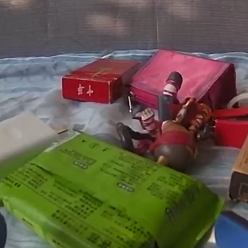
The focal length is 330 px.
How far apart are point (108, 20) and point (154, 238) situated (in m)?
0.323

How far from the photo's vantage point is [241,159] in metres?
0.201

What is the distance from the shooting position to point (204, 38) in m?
0.415

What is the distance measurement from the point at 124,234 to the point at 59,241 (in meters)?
0.035

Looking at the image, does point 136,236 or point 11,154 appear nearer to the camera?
point 136,236

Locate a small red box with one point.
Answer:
(94, 85)

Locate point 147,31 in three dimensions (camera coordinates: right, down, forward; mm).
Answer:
(30, -119, 418)

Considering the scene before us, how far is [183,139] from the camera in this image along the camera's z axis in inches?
8.96

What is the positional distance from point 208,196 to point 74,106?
177 millimetres

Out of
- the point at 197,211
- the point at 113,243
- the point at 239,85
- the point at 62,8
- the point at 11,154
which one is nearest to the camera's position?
the point at 113,243

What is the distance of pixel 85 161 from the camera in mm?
200

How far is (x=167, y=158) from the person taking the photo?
223mm

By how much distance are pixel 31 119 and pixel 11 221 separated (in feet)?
0.286

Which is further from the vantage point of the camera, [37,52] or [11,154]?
[37,52]

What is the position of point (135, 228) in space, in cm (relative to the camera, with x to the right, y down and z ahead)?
(0.6, 5.0, 15.4)

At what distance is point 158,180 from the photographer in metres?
0.183

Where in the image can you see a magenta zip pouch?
(185, 80)

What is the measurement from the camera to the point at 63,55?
424 millimetres

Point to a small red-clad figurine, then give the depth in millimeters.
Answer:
(169, 130), 239 millimeters

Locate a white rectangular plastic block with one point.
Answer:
(13, 143)

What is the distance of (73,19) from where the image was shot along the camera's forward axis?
416mm
